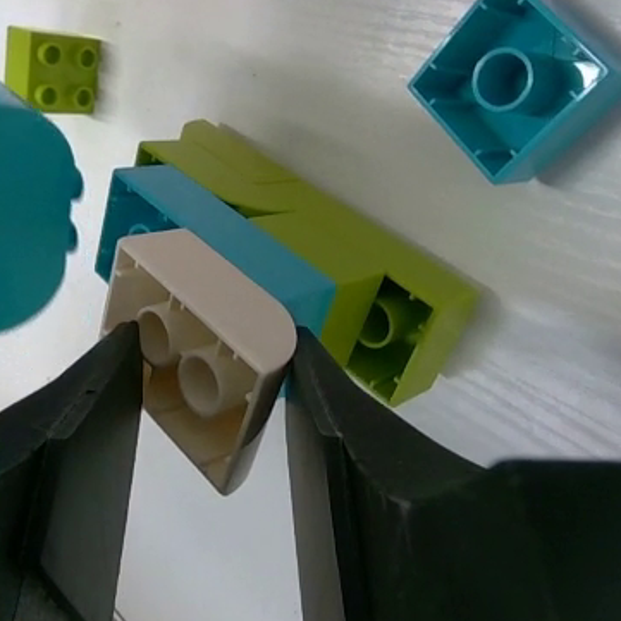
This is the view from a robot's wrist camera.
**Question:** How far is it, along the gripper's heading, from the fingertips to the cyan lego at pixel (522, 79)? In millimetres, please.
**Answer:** 42 mm

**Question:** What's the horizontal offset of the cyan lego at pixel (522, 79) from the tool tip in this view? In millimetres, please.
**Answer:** right: 67 mm

